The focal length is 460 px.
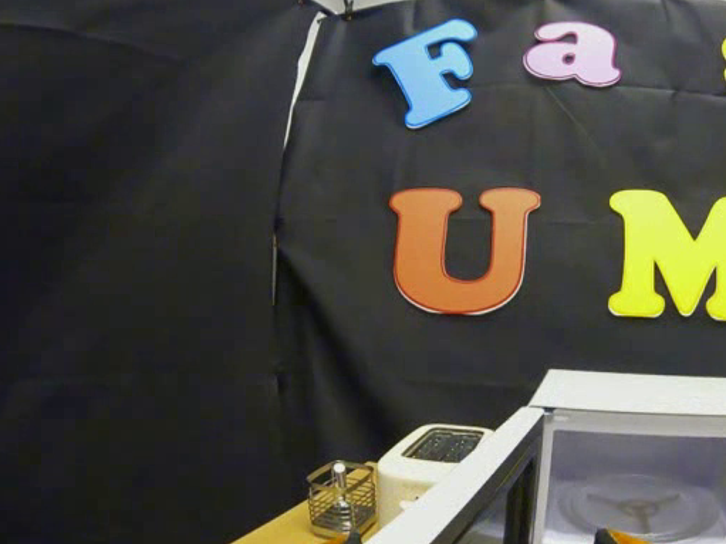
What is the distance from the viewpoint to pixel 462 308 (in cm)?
89.1

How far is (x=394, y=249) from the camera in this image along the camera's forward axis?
0.973 metres

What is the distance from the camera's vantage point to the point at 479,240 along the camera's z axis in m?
0.895

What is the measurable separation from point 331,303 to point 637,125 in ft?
2.596

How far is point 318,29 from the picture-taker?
114.5 cm

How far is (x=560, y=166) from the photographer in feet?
2.771

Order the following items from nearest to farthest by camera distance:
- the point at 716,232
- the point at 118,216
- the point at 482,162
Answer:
the point at 716,232, the point at 118,216, the point at 482,162

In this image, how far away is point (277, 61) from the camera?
3.520ft

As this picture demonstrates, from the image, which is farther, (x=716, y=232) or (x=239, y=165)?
(x=239, y=165)

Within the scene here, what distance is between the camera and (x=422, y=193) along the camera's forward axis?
956mm

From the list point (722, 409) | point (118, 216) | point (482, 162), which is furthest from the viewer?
point (482, 162)

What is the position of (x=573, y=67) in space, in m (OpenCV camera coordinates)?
(0.421, -0.548, 0.856)

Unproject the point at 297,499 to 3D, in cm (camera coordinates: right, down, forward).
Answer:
(-20.3, 63.9, 103.0)

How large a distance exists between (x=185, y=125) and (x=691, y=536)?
1.201m

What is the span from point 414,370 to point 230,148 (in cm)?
70.2

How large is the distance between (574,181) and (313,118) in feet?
2.168

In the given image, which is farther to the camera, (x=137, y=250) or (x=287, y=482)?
(x=287, y=482)

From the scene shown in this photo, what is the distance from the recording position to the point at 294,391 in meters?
1.056

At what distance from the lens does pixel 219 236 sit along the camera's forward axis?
3.202 ft

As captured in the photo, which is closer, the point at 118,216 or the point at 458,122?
the point at 118,216

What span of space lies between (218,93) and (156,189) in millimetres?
297

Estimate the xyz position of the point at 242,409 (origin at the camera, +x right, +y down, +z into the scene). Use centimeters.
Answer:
(-29.0, 33.7, 97.4)

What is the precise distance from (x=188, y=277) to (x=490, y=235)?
63.3cm
